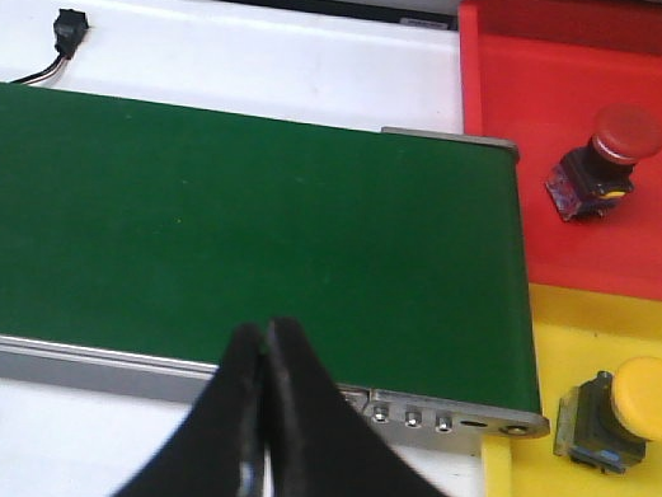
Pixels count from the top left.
**Question:** My hand camera: how far up or down to the yellow button at (641, 387) from my aim?
**Answer:** down 104 mm

**Question:** Is the gripper going to be short of the red tray at (548, 56) even after moving 900 mm in the direction it points?
**Answer:** no

**Question:** how far is the yellow tray at (587, 332) in front of gripper along the direction its pointing
**Answer:** 208 mm

**Question:** I need the distance from the fingertips to the red button at (629, 135).
**Answer:** 311 mm

**Question:** Lining up with the red tray at (548, 56) — what's the left/right and up/down move for the gripper?
**Answer:** right 220 mm / up 6 mm

**Question:** Could you tell me how far to the left or right the yellow button at (641, 387) is from the fingers?
**Answer:** right 167 mm

**Question:** Relative to the gripper, how far over to the left or right is the yellow tray at (587, 332)?
**Answer:** right 184 mm

